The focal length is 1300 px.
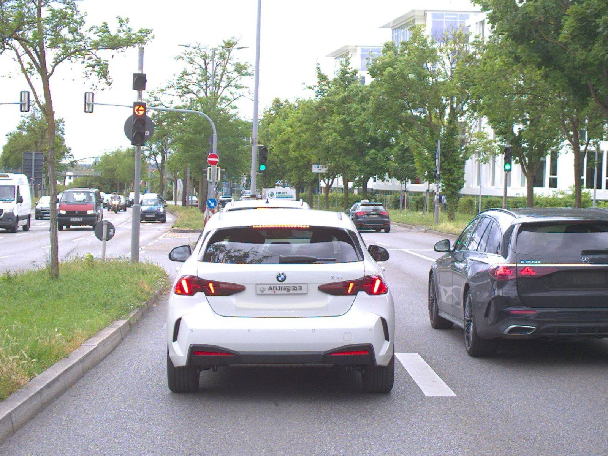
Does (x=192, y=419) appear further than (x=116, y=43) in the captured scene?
No

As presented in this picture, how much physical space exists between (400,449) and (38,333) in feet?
17.8

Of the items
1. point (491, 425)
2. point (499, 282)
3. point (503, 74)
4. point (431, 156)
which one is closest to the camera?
point (491, 425)

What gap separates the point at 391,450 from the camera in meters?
8.19

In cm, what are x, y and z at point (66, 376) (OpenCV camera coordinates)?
(-187, 116, 1027)

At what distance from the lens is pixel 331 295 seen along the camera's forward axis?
9795 mm

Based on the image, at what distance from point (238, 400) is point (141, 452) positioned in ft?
7.12

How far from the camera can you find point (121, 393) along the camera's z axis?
1043 cm

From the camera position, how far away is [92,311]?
14796 mm

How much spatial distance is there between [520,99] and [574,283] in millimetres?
30663

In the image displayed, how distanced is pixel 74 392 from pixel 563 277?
168 inches

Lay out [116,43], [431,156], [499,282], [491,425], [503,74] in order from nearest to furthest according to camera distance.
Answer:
[491,425]
[499,282]
[116,43]
[503,74]
[431,156]

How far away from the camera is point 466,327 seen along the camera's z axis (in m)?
14.3

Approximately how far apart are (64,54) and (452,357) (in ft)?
28.0

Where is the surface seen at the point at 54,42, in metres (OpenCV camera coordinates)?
(-3.28, -2.42, 17.12)

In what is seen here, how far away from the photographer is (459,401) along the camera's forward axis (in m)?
10.2

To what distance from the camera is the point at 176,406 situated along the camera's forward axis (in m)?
9.86

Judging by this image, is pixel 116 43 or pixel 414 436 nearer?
pixel 414 436

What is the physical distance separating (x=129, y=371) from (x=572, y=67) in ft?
89.6

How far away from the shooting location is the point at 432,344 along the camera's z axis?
14.3 metres

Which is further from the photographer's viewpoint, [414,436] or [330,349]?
[330,349]

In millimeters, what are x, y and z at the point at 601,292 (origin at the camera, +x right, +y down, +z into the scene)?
(2570, 555, 11241)

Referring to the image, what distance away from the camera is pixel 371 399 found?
10.2m
